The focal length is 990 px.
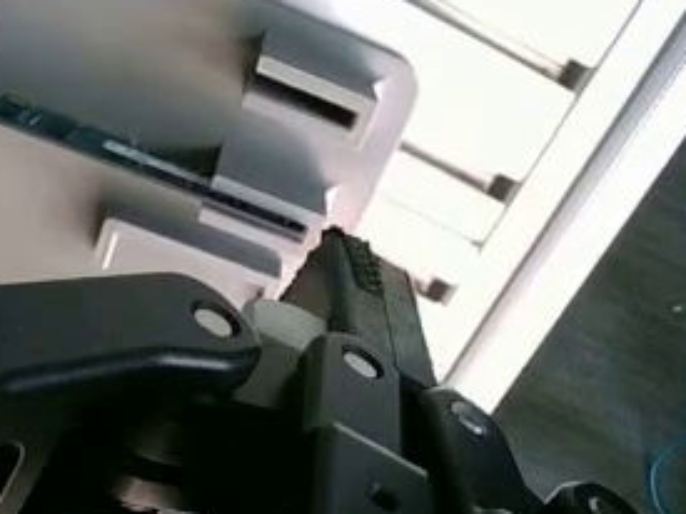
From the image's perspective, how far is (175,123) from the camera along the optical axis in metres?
0.299

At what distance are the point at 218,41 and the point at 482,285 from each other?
0.116 metres

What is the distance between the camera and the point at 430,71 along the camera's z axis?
0.303 m

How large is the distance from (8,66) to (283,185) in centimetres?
8.8

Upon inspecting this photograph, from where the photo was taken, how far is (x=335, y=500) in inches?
3.52

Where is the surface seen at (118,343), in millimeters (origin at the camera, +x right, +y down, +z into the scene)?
(-24, 9, 102)

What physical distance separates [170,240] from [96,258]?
29mm

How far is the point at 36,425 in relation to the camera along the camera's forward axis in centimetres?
9.4

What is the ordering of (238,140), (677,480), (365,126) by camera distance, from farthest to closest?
(677,480) > (238,140) > (365,126)

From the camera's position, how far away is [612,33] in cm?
30.2

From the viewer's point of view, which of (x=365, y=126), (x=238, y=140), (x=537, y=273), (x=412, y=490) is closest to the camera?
(x=412, y=490)

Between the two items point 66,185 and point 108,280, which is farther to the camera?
point 66,185

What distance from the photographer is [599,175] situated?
31.7 centimetres

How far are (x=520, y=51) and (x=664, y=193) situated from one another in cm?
97.5

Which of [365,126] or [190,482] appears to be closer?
[190,482]

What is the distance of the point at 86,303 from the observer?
0.106m

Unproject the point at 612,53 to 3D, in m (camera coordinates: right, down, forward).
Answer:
(0.079, -0.059, 0.304)

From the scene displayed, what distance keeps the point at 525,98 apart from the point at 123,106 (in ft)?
0.395

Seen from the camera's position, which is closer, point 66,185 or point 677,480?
point 66,185

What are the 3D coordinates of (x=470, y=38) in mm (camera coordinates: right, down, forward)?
(37, -63, 300)

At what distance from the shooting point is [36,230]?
1.016ft

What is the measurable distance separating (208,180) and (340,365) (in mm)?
179

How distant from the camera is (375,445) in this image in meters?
0.103
